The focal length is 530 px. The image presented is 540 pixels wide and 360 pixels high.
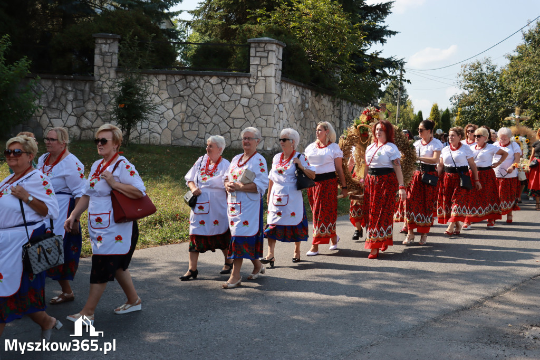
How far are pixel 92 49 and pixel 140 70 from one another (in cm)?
221

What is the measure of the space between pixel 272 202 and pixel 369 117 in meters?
3.16

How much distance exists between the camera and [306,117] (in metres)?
19.3

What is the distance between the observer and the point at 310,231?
990 cm

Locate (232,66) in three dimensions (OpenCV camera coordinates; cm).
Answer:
(-124, -375, 1758)

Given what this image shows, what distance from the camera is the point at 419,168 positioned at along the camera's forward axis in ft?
30.6

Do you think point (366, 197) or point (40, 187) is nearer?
point (40, 187)

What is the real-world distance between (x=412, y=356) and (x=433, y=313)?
1.20 metres

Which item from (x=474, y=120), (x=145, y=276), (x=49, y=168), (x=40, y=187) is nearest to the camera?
(x=40, y=187)

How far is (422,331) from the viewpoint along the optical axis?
15.5 ft

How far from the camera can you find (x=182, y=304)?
552 centimetres

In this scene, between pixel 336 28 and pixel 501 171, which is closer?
pixel 501 171

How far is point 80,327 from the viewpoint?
4.67 metres

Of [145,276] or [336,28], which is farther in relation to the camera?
[336,28]

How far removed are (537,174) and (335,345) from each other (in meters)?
11.8

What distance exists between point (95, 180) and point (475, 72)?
29440 mm

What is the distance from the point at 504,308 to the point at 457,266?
189 cm

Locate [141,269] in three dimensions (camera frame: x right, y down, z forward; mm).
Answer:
(-1671, 1163, 6930)

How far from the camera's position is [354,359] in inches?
161

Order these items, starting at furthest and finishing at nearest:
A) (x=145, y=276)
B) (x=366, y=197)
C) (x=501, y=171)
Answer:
(x=501, y=171) → (x=366, y=197) → (x=145, y=276)

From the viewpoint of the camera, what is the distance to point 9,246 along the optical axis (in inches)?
160

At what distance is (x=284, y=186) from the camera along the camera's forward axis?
7125 millimetres

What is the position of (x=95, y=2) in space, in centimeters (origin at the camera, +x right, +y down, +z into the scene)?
(-792, -804, 2412)
